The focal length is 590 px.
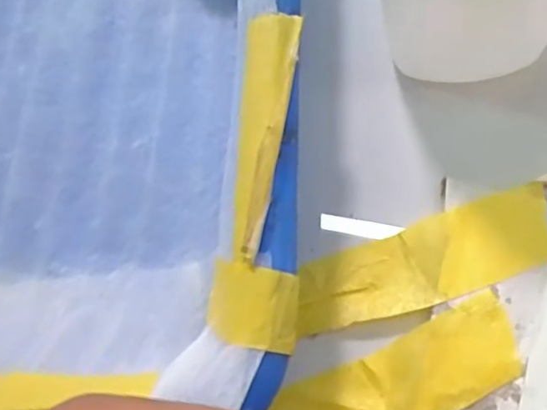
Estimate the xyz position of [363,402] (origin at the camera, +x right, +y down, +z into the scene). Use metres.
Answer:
(0.021, 0.045, 0.137)

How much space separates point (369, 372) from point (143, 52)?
0.346ft

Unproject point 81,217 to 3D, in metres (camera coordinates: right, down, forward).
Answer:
(-0.048, 0.003, 0.159)

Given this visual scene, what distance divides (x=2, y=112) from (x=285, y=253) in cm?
9.4

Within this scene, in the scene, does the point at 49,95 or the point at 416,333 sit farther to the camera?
the point at 49,95

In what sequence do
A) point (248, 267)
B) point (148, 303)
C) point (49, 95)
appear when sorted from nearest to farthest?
point (248, 267) → point (148, 303) → point (49, 95)

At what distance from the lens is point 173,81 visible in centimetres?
16.5

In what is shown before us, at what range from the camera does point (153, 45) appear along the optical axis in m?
0.170

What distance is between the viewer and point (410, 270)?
0.464 ft

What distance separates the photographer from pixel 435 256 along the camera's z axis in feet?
0.460

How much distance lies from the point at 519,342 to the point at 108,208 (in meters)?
0.106

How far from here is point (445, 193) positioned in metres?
0.143

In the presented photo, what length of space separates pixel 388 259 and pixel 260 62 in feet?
0.186

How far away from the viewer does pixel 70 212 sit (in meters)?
0.160

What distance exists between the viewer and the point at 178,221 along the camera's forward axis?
15.6cm

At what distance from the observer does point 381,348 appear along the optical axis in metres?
0.139

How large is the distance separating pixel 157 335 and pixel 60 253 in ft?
0.115

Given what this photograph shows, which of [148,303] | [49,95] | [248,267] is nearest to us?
[248,267]

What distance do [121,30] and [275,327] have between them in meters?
0.101

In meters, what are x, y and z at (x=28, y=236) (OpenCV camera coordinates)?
(-0.060, 0.007, 0.159)

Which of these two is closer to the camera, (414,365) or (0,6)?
(414,365)

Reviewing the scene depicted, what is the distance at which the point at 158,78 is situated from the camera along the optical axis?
166mm

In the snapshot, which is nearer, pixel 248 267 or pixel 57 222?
pixel 248 267
